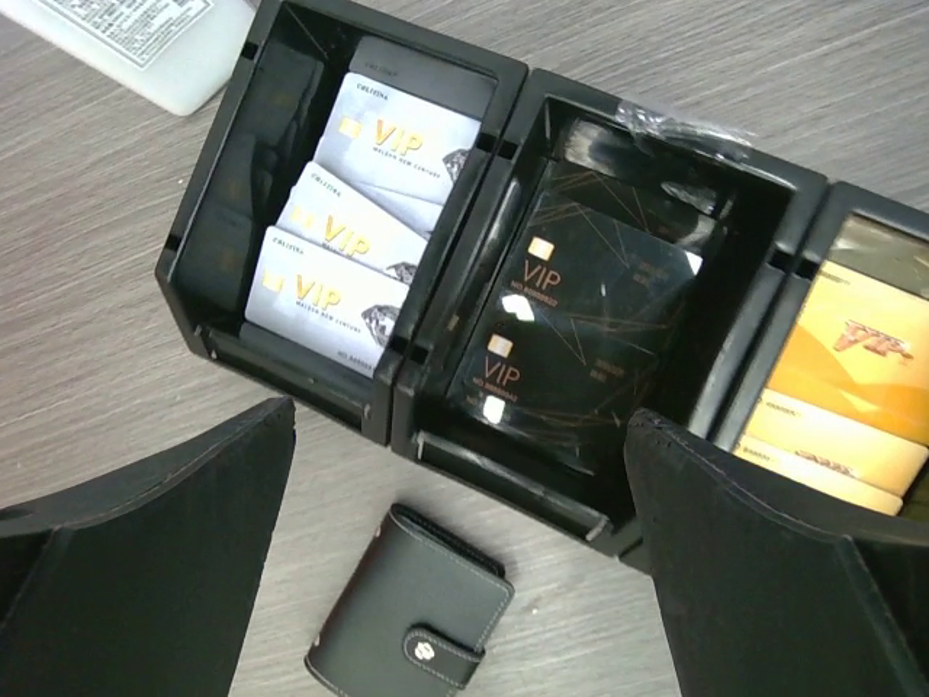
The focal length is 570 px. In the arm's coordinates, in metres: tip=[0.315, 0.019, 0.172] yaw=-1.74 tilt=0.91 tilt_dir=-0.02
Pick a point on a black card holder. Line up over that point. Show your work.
Black card holder: at (421, 606)
Going straight down, the gripper lands at: (512, 389)
Gap right in the picture: about -0.046 m
Gap up in the picture: about -0.111 m
Picture right, in the arm's axes = (cos(yaw), sin(yaw)) = (cos(-1.74), sin(-1.74)) = (-0.168, -0.986)
Picture up, in the arm's axes = (-sin(yaw), cos(yaw)) = (0.986, -0.168)
Move = gap right * picture right + gap up * picture up = -0.046 * (-0.168, -0.986) + (-0.111) * (0.986, -0.168) = (-0.102, 0.064) m
New position = tip + move = (0.315, 0.019) + (-0.102, 0.064) = (0.213, 0.083) m
Distance to move = sqrt((-0.102)^2 + 0.064^2) = 0.120 m
Lined up before the move (within 0.02 m)? 0.120 >= 0.02, so no
